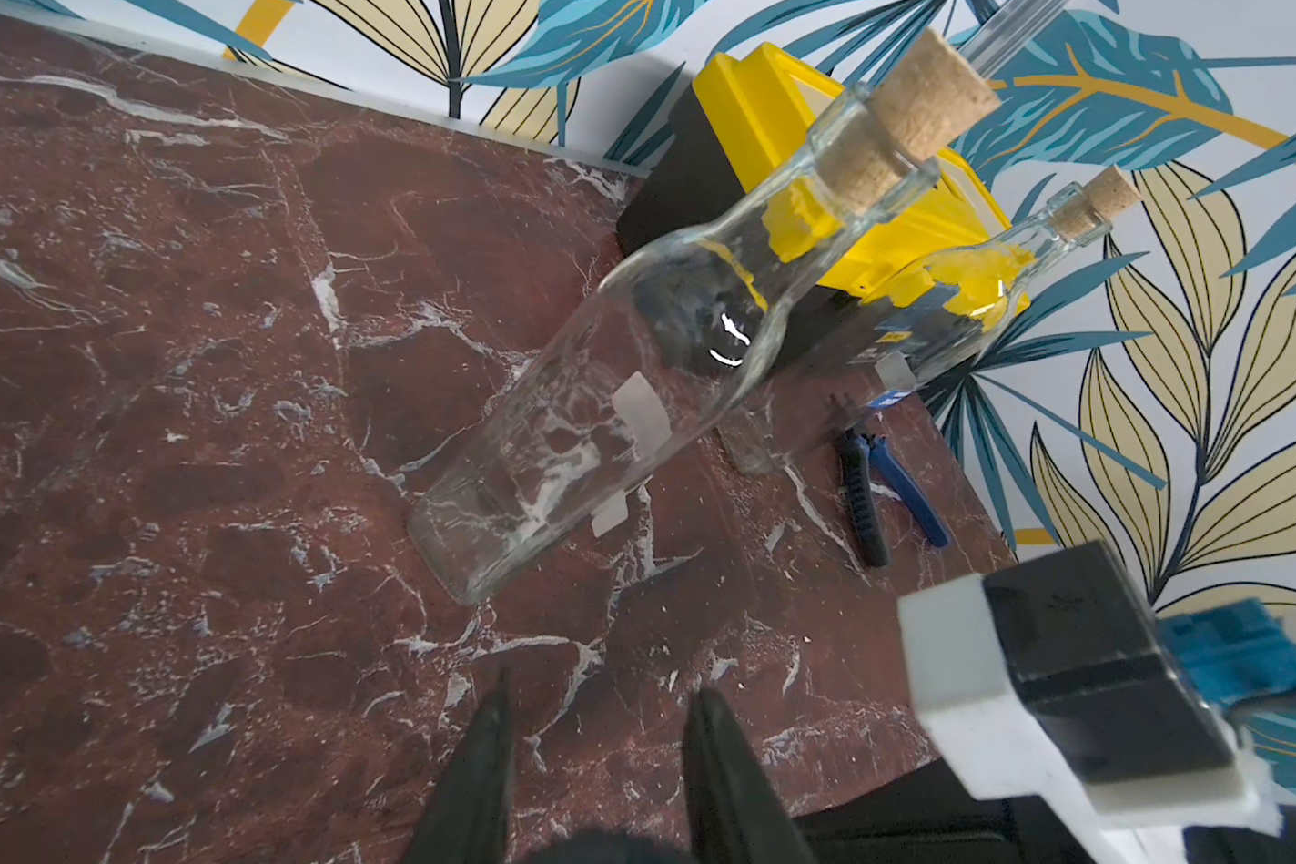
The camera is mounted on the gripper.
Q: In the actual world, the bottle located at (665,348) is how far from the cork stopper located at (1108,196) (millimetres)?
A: 278 millimetres.
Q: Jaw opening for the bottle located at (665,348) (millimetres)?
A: 50 millimetres.
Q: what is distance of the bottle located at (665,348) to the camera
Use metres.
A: 0.179 metres.
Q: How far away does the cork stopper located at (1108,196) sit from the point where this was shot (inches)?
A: 12.0 inches.
